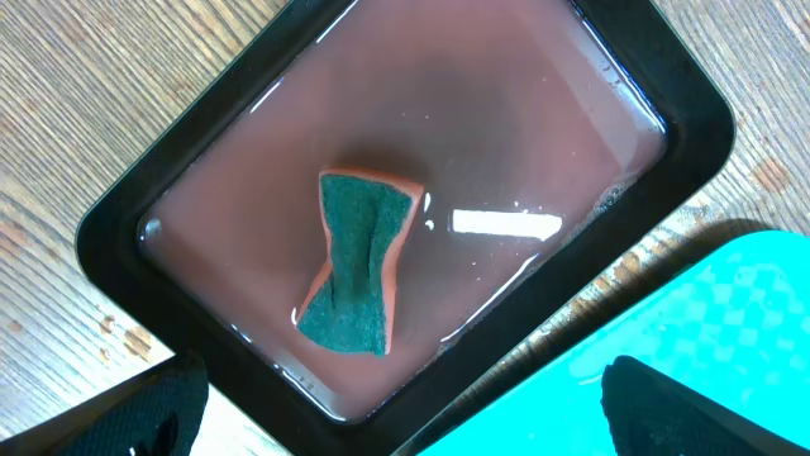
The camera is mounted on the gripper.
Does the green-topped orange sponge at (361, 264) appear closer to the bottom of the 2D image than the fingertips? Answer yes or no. no
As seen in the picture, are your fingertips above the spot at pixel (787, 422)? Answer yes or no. yes
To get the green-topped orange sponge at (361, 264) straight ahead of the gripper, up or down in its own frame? down
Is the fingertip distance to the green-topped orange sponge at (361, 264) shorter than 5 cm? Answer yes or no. no
